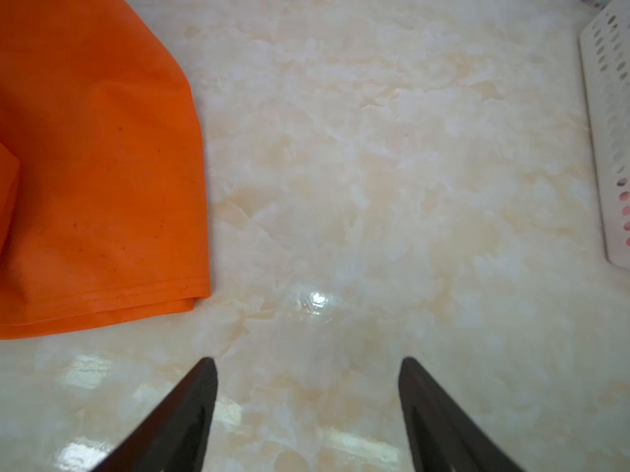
Q: Find the distance between the point at 130,56 and the camera. (Unit: inches) Number only.
A: 9.2
Q: Depth of the point at 608,122 from the viewer? (Unit: inches) Number only.
A: 11.2
Q: Which sits further from the lens, the point at 324,340 or the point at 355,115?
A: point at 355,115
Q: Which one is less deep in the scene, the point at 89,162 or the point at 472,195?
A: point at 89,162
Q: Checking: how far is the point at 581,375 from my camera right now? (Unit: inches) Number only.
A: 9.2
Q: Can you measure the point at 608,122 to the point at 89,162? (Unit: inches) Number only.
A: 20.1
